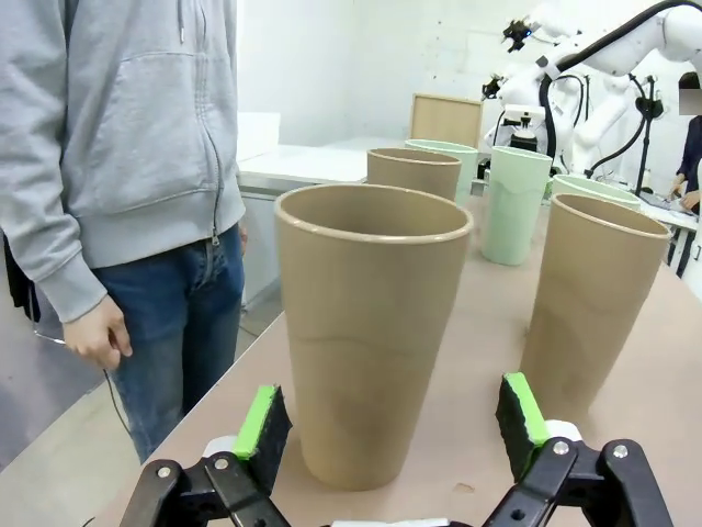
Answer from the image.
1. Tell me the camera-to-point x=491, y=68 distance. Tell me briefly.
That's 302.6 centimetres.
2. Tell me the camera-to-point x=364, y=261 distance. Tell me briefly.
That's 13.6 centimetres.
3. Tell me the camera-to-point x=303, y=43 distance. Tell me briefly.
That's 218.1 centimetres.
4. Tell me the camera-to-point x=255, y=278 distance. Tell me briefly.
That's 226.1 centimetres.
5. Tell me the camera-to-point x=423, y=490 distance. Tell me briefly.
That's 20.9 centimetres.
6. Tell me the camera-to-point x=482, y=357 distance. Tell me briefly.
That's 33.8 centimetres.
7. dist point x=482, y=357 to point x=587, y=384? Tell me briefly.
Around 11.4 centimetres, point to point.
